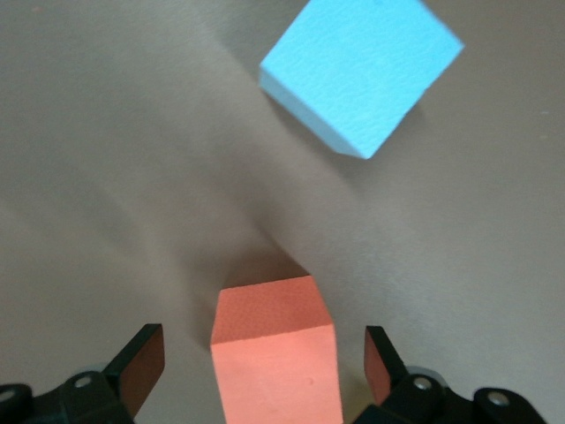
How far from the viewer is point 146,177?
20.0 cm

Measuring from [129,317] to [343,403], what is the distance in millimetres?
162

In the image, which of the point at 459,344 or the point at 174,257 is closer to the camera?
the point at 174,257

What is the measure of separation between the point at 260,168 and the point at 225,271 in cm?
6.9

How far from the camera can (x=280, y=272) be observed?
0.220 metres

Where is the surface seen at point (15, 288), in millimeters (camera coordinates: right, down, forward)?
(-166, 45, 209)

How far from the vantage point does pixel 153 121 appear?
0.633ft

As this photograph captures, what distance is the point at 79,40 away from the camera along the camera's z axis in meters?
0.181

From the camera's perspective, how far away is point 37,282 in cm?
20.9

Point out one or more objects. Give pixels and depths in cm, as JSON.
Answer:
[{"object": "orange cube", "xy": [274, 353], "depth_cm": 16.8}]

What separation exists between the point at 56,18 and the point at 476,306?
30.9 cm

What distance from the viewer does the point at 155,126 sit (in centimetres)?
19.4

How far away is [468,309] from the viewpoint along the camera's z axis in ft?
0.779

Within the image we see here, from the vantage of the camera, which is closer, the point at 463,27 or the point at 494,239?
the point at 463,27

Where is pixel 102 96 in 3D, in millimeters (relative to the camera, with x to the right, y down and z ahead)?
(-101, -66, 188)

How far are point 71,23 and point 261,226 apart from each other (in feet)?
0.491

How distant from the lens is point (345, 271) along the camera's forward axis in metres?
0.223

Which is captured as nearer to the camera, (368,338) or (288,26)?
(368,338)
